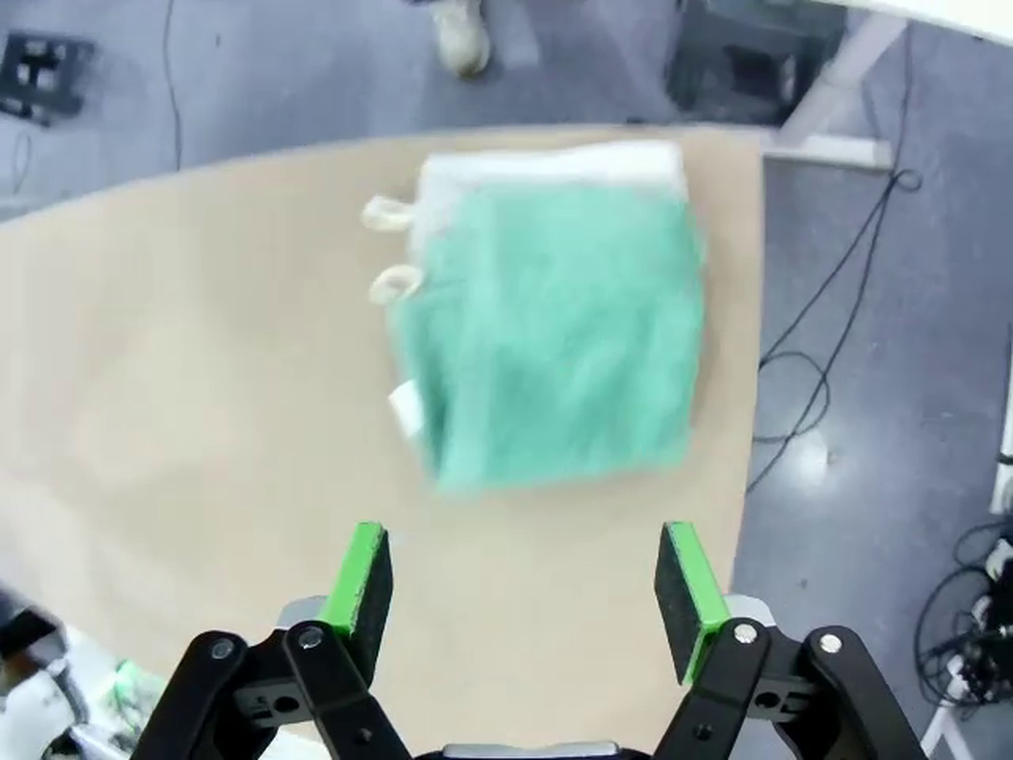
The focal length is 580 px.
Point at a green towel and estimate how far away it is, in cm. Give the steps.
Pixel: (546, 339)
Edge pixels: (395, 341), (702, 330)
Apparent size = sqrt((702 - 395)^2 + (341 - 330)^2) = 307 px
Physical size ≈ 18.3 cm
Distance = focal length * physical size / apparent size = 580 * 18.3 / 307 = 34.6 cm
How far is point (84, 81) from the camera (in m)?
1.534
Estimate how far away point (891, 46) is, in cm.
95.8
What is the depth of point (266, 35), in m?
1.324
